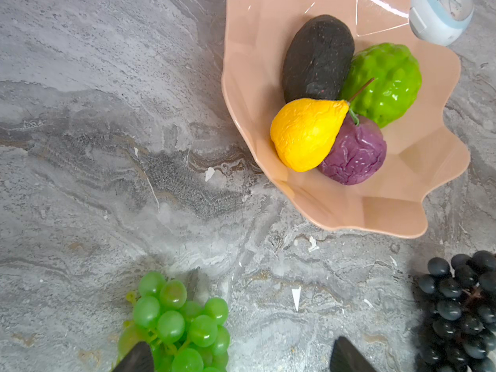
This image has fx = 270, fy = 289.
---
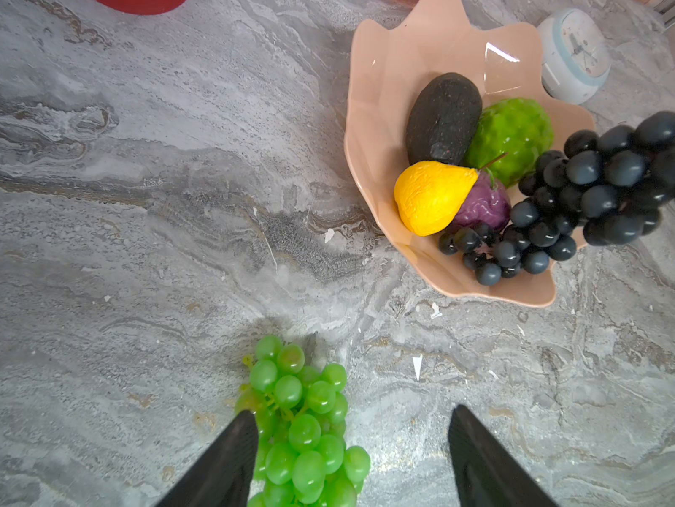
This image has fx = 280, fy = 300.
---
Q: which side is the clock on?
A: Right.
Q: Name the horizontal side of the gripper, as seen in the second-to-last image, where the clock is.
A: Right.
